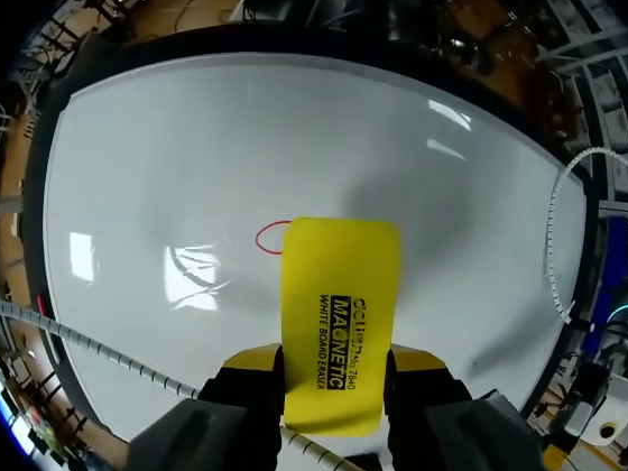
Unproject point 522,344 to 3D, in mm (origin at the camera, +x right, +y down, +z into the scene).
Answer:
(312, 164, 224)

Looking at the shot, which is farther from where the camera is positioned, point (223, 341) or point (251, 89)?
point (223, 341)

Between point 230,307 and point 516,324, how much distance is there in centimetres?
35.5

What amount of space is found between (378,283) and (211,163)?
0.165 meters

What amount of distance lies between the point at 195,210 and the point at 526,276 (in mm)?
382

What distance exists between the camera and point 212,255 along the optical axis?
0.612 ft

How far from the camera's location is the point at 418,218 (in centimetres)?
19.3

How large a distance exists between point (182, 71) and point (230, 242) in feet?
0.597

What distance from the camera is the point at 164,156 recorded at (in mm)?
175

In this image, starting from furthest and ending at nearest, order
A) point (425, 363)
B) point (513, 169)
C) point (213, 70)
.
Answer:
point (513, 169)
point (213, 70)
point (425, 363)

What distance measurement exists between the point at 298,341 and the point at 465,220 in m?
0.198

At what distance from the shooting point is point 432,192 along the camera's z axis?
19.2 centimetres

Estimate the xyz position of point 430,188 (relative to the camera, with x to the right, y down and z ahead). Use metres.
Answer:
(0.103, -0.043, 0.191)

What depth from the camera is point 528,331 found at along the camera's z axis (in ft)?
0.729

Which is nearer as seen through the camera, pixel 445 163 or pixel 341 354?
pixel 341 354

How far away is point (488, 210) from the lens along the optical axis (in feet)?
0.646

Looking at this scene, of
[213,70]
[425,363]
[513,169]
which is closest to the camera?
[425,363]

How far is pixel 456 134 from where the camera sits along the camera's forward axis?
0.187 m

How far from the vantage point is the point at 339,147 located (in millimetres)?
183

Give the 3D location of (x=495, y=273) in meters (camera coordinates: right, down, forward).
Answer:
(0.201, 0.040, 0.205)

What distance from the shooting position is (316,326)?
8.6 centimetres

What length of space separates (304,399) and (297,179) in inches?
6.00
